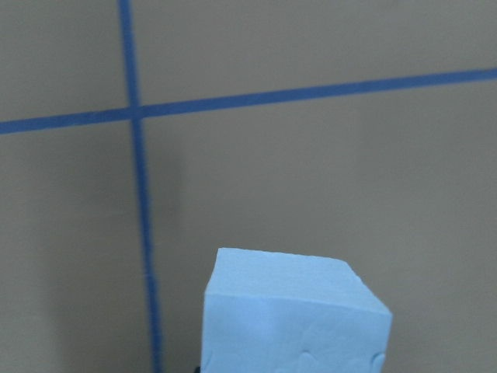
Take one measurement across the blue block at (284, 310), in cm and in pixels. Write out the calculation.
Actual size ≈ 6.7 cm
Endpoints: (204, 310), (388, 310)
Apparent size = 388 - 204 = 184 px
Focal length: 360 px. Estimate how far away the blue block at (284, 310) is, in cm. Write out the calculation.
Depth = focal length * actual size / apparent size = 360 * 6.7 / 184 = 13.1 cm
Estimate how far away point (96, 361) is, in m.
0.323
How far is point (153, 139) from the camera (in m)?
0.312
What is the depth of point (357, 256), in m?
0.328
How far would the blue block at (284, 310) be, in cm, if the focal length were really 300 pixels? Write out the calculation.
Depth = focal length * actual size / apparent size = 300 * 6.7 / 184 = 10.9 cm
